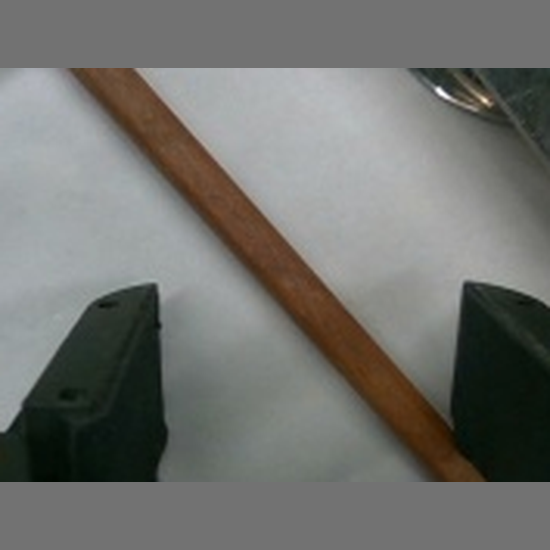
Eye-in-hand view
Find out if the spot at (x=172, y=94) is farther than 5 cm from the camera yes
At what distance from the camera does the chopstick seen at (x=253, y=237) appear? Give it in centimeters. around 11.1 cm
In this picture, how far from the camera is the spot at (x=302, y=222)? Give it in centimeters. around 11.3 cm
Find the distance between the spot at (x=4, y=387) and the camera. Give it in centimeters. around 10.6 cm
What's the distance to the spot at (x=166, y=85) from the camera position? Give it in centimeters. around 11.5 cm
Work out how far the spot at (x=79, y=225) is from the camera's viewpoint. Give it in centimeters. around 11.1 cm
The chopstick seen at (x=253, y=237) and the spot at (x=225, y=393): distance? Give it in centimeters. around 2.6 cm
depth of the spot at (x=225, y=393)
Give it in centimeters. around 10.8 cm
